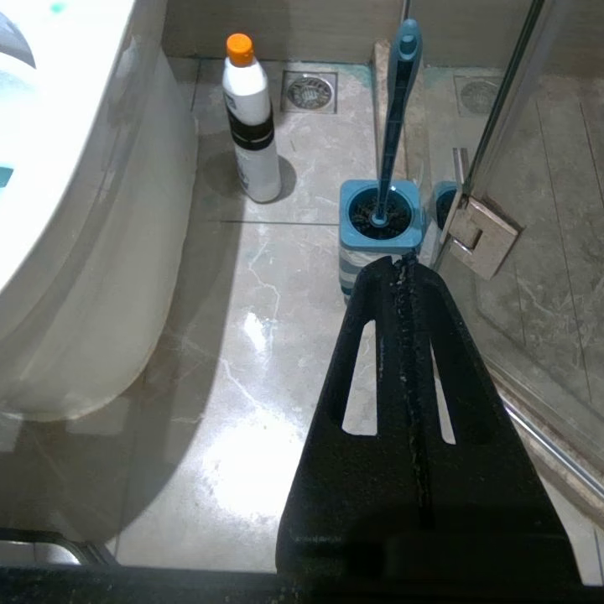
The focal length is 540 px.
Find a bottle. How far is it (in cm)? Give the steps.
Position in the image: (247, 99)
Opposite edges: (229, 120), (271, 114)
Size in the image = √((271 − 229)² + (120 − 114)²) = 42 px
True size ≈ 5.5 cm
Distance from the camera = focal length × true size ÷ size in the image = 540 × 5.5 ÷ 42 = 70.7 cm
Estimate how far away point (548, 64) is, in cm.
33.3
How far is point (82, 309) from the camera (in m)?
0.49
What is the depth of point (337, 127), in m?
0.91
